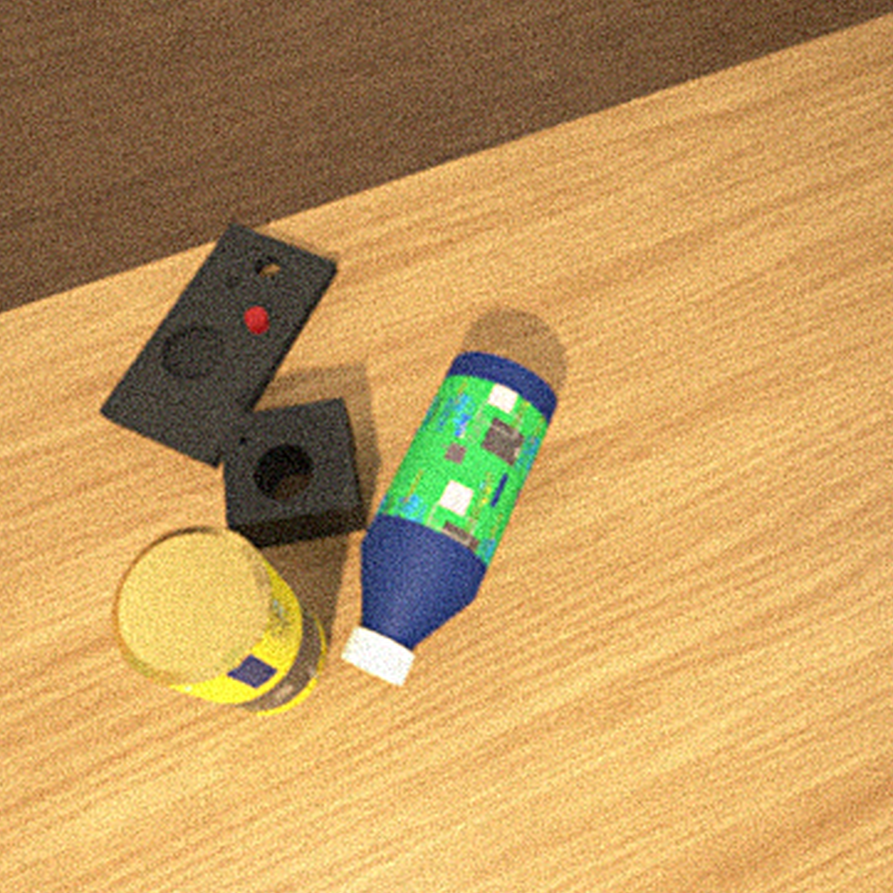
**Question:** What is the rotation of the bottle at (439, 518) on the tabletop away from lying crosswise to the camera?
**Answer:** 66 degrees

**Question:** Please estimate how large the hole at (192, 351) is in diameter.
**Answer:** 36 millimeters

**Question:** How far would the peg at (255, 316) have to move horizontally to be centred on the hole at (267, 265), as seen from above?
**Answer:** 40 millimeters

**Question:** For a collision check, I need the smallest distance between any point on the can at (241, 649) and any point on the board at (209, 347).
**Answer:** 76 millimeters

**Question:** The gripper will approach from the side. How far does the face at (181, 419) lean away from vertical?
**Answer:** 90 degrees

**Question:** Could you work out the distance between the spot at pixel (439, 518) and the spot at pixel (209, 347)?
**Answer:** 186 millimeters

